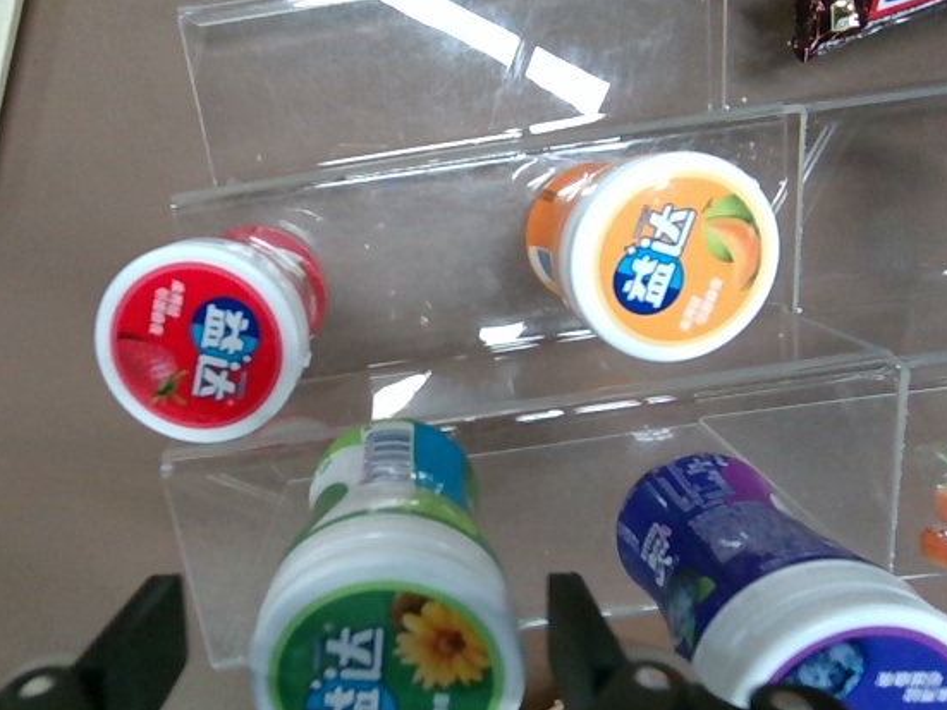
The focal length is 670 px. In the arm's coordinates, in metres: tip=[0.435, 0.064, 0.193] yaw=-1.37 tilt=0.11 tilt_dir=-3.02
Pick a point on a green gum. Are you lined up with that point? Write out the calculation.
Green gum: pixel (385, 623)
Where the gripper would land: (371, 584)
Error right in the picture ≈ 0.005 m
Error up in the picture ≈ 0.009 m (as if seen from straight overhead; perspective puts the point's pixel below the landing spot)
Picture right, in the arm's axes = (cos(yaw), sin(yaw)) = (cos(-1.37), sin(-1.37)) = (0.199, -0.980)
Picture up, in the arm's axes = (-sin(yaw), cos(yaw)) = (0.980, 0.199)
Move = error right × picture right + error up × picture up = 0.005 × (0.199, -0.980) + 0.009 × (0.980, 0.199) = (0.010, -0.003) m
Goal = tip + move = (0.435, 0.064) + (0.010, -0.003) = (0.445, 0.061) m
Length of the move = √(0.010² + (-0.003)²) = 0.010 m
Lined up (within 0.02 m)? 0.010 < 0.02, so yes
